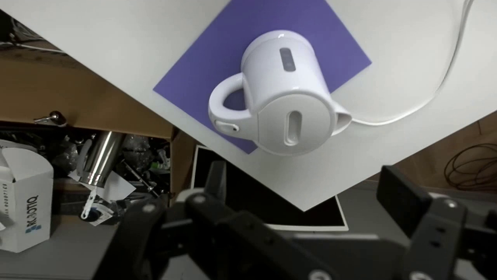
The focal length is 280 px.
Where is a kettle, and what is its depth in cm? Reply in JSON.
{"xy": [285, 81], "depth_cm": 36.6}
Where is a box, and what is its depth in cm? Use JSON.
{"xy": [29, 206], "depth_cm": 95.2}
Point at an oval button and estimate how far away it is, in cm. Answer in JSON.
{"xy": [226, 126], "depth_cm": 39.5}
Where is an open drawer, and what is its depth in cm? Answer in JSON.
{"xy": [116, 97], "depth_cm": 100.1}
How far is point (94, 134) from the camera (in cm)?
93.5
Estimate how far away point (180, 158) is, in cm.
112.1
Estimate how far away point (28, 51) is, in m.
1.16
